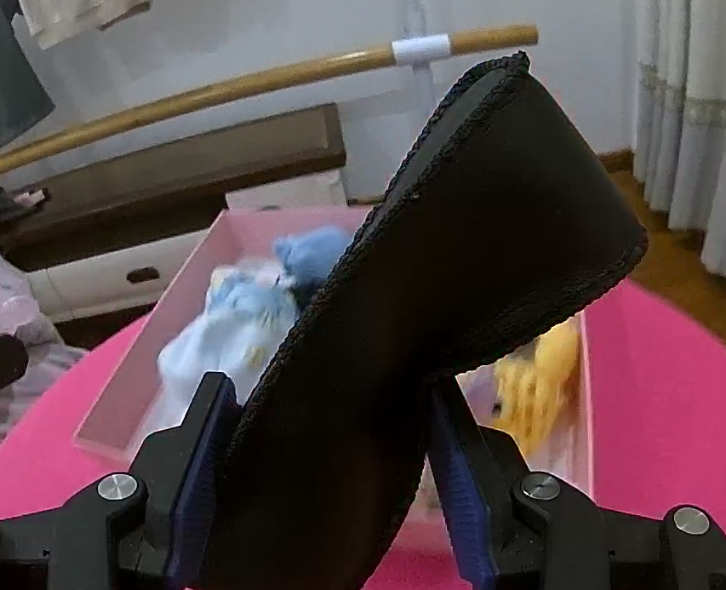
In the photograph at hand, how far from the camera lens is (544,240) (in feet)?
0.280

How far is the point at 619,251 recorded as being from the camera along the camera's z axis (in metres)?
0.087

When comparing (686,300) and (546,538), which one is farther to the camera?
(686,300)

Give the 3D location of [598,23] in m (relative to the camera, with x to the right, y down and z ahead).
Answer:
(0.761, -0.831, 1.377)

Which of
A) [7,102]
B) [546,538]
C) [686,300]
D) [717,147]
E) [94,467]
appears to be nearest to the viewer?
[546,538]

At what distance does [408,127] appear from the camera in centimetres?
155.1

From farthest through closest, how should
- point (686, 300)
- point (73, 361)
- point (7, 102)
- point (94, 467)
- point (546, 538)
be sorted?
point (686, 300) > point (7, 102) > point (73, 361) > point (94, 467) > point (546, 538)

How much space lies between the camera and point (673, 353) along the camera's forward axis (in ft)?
0.998

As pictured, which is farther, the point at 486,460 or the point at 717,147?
the point at 717,147

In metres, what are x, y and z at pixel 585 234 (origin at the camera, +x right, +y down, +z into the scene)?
(0.039, -0.010, 0.086)

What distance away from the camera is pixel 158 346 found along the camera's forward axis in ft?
1.145

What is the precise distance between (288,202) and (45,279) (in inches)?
29.61

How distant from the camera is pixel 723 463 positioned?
23.9 cm

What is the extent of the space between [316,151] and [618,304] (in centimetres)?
100.1

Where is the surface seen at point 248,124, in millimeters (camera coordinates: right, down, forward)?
(-329, -490, 1438)

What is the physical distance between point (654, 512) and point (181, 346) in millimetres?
280

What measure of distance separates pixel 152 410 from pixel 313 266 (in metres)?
0.154

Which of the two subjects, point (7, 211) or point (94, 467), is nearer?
point (94, 467)

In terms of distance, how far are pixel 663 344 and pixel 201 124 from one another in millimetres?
1441

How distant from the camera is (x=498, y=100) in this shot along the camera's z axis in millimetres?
77

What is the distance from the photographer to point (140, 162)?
1389 millimetres

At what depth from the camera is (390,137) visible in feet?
5.144

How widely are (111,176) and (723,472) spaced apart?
1526 millimetres
